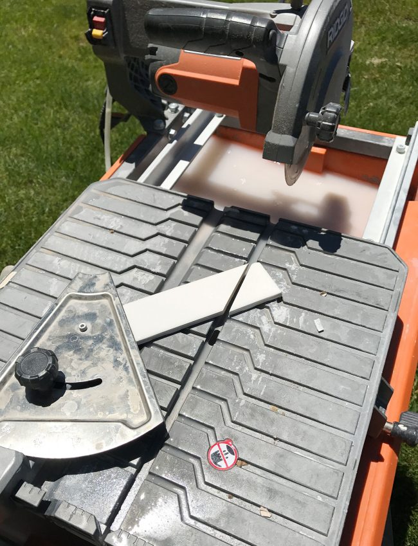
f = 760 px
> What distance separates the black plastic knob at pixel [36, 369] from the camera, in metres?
approximately 0.756 metres
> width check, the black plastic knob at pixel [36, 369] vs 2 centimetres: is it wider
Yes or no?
yes
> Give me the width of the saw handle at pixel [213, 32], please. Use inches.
approximately 1.9 inches
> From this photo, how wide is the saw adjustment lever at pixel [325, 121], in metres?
approximately 0.044 metres
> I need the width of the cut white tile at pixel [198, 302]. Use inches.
approximately 1.8 inches
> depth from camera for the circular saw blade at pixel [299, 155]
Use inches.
approximately 36.5 inches
